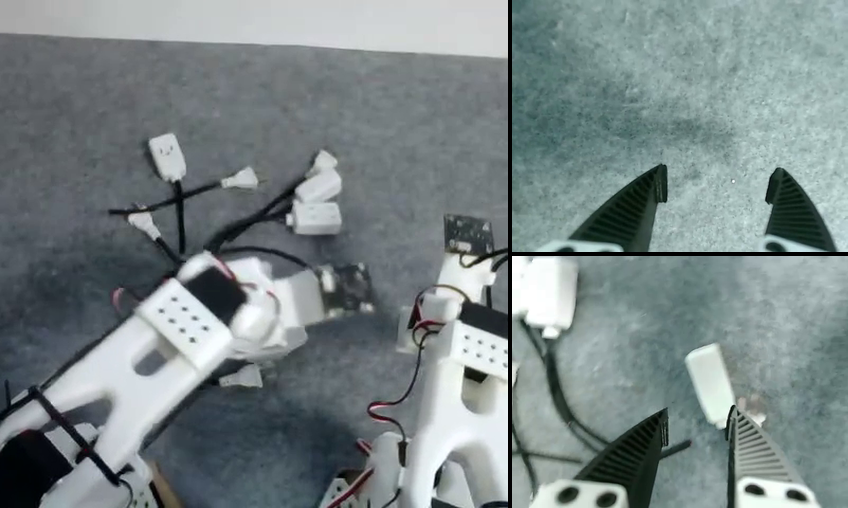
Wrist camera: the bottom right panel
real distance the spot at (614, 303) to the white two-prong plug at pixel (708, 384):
0.096 metres.
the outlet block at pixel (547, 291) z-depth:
0.178 metres.
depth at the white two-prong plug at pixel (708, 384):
0.171 metres.
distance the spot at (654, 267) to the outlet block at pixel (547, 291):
0.082 metres.
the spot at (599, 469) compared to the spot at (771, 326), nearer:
The spot at (599, 469).
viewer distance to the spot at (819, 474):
0.170 metres.
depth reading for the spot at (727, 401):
0.170 metres.
